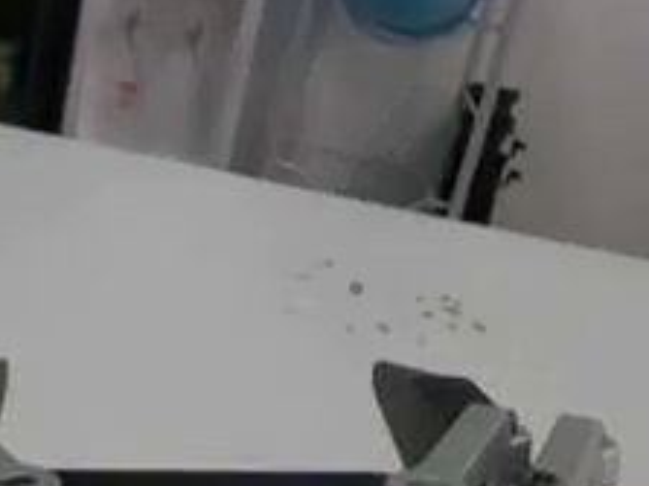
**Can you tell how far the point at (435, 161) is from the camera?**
208.2 centimeters

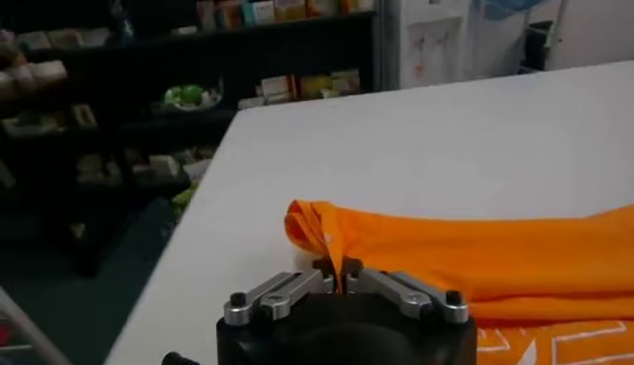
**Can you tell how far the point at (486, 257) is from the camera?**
26.0 centimeters

